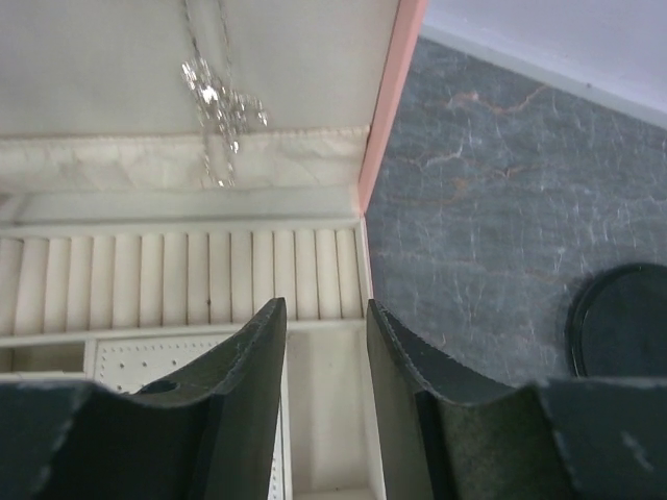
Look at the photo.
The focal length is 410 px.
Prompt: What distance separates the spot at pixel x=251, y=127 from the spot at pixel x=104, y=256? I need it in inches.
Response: About 5.0 in.

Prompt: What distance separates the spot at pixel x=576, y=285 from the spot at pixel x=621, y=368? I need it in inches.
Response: About 2.8 in.

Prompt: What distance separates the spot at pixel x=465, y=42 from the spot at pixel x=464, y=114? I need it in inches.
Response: About 3.2 in.

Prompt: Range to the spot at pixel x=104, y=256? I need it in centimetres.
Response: Looks like 24.6 cm.

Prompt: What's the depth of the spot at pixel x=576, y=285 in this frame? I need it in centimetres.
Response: That's 34.5 cm.

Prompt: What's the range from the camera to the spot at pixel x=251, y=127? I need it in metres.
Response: Its depth is about 0.198 m.

